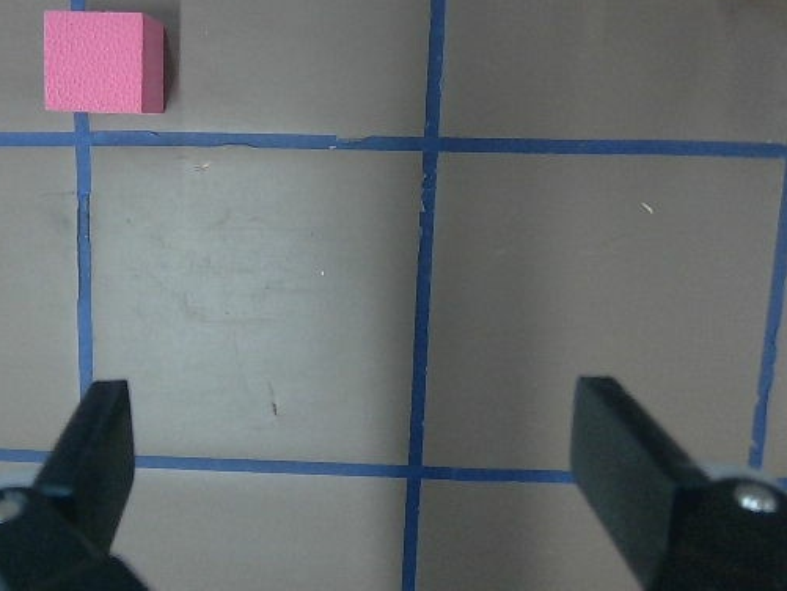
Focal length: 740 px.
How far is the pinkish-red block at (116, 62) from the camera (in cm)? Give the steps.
Actual size ≈ 7.2 cm
Edge pixels: (44, 62), (162, 62)
Size in the image = 162 − 44 = 118 px
Distance from the camera = focal length × actual size / size in the image = 740 × 7.2 / 118 = 45.2 cm
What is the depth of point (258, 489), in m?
0.541
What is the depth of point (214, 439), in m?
0.537
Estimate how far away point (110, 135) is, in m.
0.507
